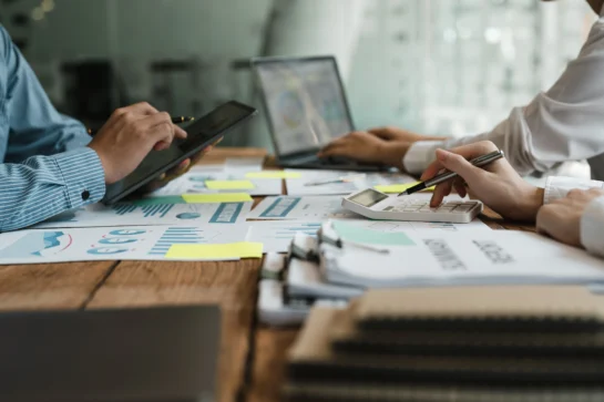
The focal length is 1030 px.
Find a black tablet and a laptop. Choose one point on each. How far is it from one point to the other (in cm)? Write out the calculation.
Black tablet: at (181, 148), depth ≈ 132.8 cm
Laptop: at (305, 110), depth ≈ 174.3 cm
Gap across the image ≈ 18.4 cm
Depth gap = 174.3 − 132.8 = 41.5 cm
Distance = √(gap across the image² + depth gap²) = √(18.4² + 41.5²) = 45.4 cm
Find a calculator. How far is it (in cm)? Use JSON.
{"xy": [409, 207], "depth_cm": 114.3}
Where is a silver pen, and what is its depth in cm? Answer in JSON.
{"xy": [452, 174], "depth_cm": 115.0}
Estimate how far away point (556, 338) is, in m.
0.720
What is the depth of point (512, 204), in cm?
112.2
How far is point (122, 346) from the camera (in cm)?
75.9
